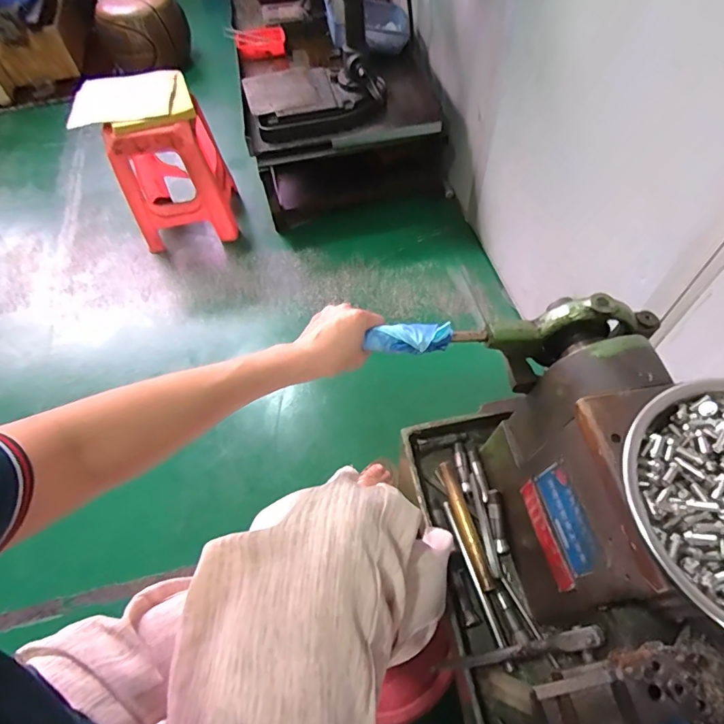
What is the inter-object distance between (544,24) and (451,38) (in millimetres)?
764

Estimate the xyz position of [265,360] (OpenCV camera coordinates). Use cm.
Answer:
(-8.8, -0.1, 42.1)

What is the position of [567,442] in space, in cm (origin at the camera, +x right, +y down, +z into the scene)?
(19.6, 7.7, 44.0)

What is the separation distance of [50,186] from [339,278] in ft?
5.031

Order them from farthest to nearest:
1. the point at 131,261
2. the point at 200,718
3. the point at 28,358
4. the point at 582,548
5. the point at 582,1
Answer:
the point at 131,261 → the point at 28,358 → the point at 582,1 → the point at 582,548 → the point at 200,718

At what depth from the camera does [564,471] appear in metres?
0.448

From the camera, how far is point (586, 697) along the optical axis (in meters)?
0.347

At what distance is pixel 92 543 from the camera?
1302mm

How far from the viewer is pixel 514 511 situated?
23.14 inches

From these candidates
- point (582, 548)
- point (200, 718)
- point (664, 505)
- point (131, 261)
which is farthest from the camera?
point (131, 261)

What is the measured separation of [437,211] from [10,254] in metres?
1.787

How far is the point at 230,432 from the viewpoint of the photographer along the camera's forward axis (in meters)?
1.436

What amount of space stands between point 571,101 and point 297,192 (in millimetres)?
1132

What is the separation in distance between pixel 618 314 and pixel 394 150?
5.176 feet

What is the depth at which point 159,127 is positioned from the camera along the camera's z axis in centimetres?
157.7

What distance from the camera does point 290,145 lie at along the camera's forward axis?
1.754 metres

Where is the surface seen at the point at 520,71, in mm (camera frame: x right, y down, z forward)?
(437, -802, 1276)

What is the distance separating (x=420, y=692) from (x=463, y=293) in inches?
51.34

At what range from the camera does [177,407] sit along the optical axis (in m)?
0.377

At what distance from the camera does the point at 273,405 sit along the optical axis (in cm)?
146.6

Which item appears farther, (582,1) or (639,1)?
(582,1)

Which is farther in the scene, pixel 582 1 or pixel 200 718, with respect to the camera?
pixel 582 1

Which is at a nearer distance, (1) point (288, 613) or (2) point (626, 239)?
(1) point (288, 613)
